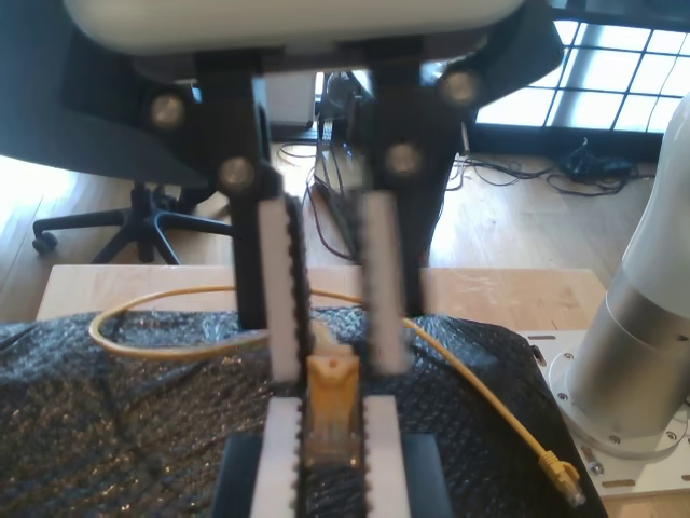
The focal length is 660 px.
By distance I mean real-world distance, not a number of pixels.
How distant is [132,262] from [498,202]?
1.223m

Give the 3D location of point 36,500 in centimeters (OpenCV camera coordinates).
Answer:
(-19.4, 14.7, 41.4)

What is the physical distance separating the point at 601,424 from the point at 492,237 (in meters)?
1.542

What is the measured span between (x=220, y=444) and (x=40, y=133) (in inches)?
33.05

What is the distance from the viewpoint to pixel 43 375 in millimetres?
483

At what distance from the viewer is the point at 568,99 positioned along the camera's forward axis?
8.245 feet

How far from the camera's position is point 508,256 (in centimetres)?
201.3

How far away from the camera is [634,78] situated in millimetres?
2463

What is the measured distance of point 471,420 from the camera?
19.69 inches

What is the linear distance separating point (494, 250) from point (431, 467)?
1953 mm

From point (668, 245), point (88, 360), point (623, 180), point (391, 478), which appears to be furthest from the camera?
point (623, 180)

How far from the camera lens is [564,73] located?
2.436m

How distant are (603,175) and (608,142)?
0.188 m

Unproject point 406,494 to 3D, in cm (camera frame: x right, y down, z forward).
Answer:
(1.0, 3.7, 10.5)

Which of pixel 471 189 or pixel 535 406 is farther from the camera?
pixel 471 189

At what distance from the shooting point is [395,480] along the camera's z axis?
0.106 metres

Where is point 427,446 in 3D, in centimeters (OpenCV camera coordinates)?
(1.6, 3.5, 12.6)

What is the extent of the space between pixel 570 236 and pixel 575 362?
5.357 feet

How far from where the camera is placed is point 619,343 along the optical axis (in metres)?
0.524

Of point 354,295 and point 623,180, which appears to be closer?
point 354,295

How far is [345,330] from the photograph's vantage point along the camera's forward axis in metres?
0.565

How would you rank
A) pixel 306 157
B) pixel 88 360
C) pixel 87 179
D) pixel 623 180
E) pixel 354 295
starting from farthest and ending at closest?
1. pixel 623 180
2. pixel 306 157
3. pixel 87 179
4. pixel 354 295
5. pixel 88 360

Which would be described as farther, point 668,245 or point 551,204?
point 551,204
